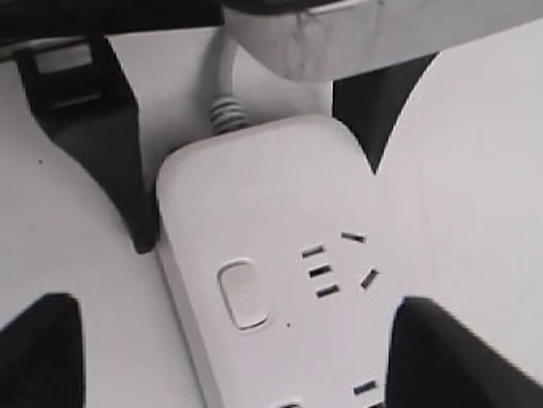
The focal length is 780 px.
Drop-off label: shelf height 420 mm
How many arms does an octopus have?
Eight arms

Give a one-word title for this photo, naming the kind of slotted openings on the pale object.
Sockets

The surface at (105, 220): more than 10 cm from the lens or not?
yes

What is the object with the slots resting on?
The power strip is on a plain white surface.

Tell me the distance from the viewpoint to the power strip at (260, 207). Measure in cm.
approximately 23.8 cm

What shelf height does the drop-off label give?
420 mm

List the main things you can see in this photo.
White power strip, its cord, black gripper parts, white surface

